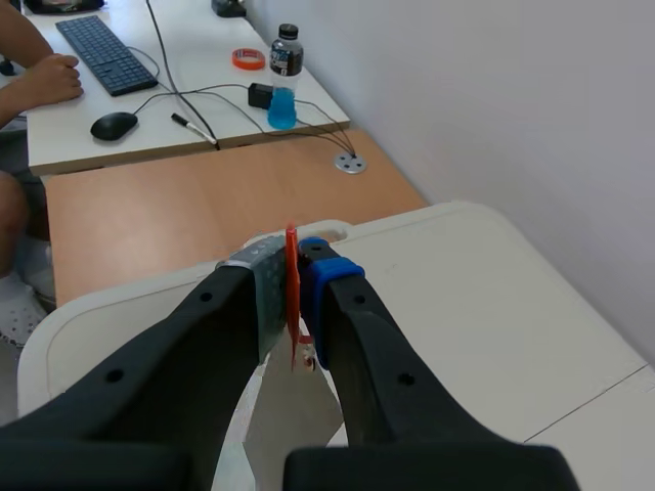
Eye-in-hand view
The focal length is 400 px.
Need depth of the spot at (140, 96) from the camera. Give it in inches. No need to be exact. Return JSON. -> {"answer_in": 37}
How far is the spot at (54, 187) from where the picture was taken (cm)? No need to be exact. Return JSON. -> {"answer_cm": 73}
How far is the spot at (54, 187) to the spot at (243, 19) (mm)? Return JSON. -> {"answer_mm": 893}
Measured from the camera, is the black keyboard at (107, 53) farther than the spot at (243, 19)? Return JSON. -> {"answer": false}
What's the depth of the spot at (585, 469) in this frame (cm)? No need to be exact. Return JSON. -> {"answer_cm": 33}
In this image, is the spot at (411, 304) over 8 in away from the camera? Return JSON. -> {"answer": true}
